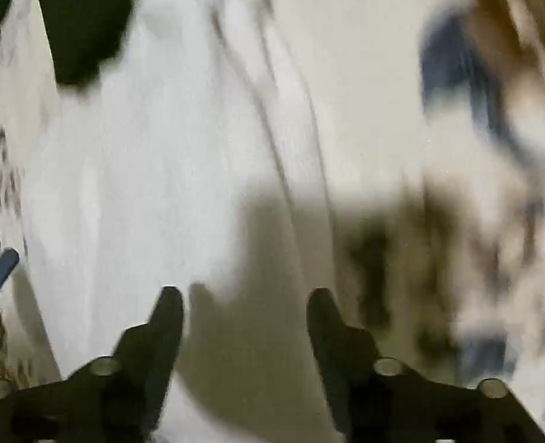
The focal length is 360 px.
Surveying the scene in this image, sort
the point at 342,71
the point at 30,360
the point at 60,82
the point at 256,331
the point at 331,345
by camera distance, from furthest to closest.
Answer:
1. the point at 30,360
2. the point at 60,82
3. the point at 256,331
4. the point at 342,71
5. the point at 331,345

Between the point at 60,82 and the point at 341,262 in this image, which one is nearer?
the point at 341,262

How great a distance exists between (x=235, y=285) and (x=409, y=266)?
0.308 feet

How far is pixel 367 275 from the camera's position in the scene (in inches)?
6.63

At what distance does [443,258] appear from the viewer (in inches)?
5.88

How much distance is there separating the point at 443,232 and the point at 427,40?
3.44 inches

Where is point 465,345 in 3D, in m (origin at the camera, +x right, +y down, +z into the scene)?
(0.091, 0.059, 0.146)

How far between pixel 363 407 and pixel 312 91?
14.4 cm

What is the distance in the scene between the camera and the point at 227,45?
0.18 metres

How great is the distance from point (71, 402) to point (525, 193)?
0.17m

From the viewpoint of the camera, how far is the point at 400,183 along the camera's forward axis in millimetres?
155

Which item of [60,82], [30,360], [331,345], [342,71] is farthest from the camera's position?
[30,360]

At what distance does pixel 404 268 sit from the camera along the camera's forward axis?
0.16 m

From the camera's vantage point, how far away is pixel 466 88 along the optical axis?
0.442ft

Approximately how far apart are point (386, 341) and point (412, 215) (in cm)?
6.4

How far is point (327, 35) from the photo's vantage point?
0.530ft

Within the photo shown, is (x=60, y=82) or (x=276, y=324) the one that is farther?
(x=60, y=82)

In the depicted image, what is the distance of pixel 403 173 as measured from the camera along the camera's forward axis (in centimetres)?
15.3

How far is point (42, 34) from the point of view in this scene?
0.31 m

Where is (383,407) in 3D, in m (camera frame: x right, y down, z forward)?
(0.026, 0.042, 0.072)

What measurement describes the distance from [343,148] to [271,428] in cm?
17.3

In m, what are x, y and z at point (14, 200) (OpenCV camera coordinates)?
(-0.319, -0.022, 0.363)
